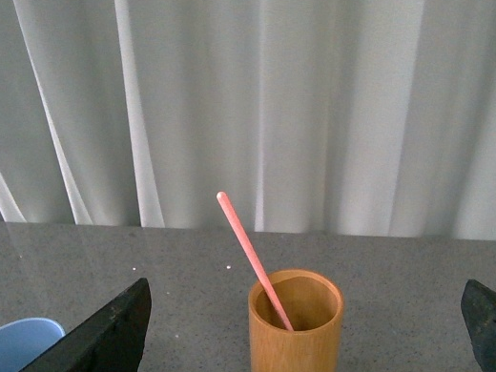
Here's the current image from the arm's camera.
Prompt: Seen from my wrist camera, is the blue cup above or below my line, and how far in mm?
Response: That's 207 millimeters down, gripper frame.

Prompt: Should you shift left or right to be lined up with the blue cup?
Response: It's left for the blue cup.

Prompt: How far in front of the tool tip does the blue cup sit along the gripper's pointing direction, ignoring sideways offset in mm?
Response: Close to 146 millimeters.

